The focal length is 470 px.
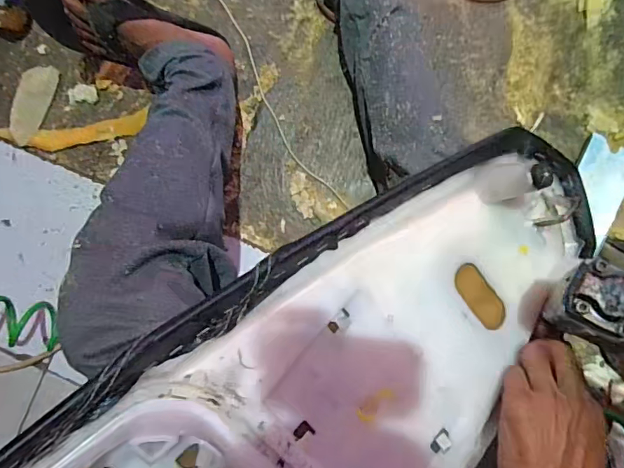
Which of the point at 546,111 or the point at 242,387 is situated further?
the point at 546,111

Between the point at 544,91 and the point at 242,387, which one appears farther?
the point at 544,91

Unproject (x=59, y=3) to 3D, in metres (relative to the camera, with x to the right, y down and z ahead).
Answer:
(-0.299, -0.272, 0.551)

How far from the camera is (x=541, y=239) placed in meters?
0.428

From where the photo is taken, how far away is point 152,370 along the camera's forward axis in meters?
0.312

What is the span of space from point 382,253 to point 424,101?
9.93 inches

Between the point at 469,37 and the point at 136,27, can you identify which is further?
the point at 469,37

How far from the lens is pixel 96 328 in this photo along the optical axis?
339mm

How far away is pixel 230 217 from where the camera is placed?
0.704 m

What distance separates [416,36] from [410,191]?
0.978 ft

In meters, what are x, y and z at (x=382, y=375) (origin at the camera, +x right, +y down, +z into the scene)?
(0.055, 0.112, 0.373)

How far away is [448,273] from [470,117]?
369 mm

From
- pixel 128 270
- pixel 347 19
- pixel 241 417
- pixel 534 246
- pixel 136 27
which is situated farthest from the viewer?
pixel 347 19

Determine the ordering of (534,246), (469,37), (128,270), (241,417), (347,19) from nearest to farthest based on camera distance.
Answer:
(241,417) → (128,270) → (534,246) → (347,19) → (469,37)

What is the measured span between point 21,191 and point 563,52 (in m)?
0.823

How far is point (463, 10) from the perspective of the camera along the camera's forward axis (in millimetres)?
688

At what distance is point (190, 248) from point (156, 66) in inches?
11.43

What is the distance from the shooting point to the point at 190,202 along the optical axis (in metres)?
0.456

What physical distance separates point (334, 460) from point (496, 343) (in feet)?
0.567

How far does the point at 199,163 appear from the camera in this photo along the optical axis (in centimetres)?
49.7

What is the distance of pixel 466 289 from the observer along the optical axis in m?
0.404

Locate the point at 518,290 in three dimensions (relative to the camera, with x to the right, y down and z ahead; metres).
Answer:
(0.184, 0.050, 0.421)

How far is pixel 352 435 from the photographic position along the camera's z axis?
35.5 cm
